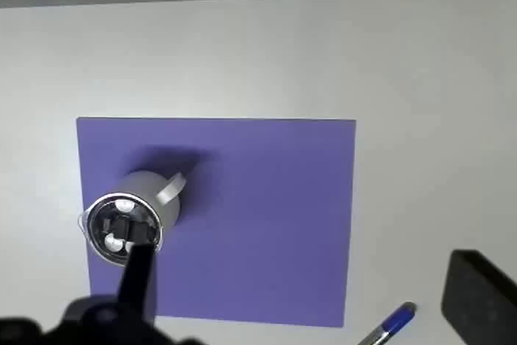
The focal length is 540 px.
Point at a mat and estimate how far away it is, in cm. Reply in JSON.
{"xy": [274, 194], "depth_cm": 63.9}
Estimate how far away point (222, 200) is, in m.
0.65
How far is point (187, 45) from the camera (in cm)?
60.0
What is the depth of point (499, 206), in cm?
60.6
